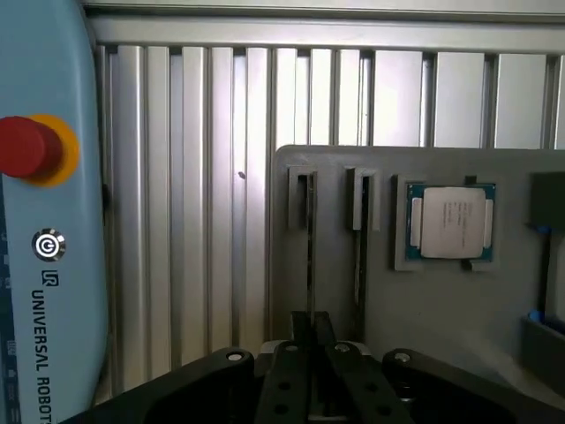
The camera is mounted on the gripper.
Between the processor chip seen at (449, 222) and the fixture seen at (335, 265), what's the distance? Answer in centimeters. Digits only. 7.2
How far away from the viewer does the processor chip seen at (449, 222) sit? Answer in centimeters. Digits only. 20.3
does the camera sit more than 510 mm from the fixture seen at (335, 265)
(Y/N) N
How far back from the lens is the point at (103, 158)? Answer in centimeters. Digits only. 22.1
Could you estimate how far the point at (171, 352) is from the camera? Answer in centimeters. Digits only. 22.7
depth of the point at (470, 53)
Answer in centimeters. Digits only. 21.8
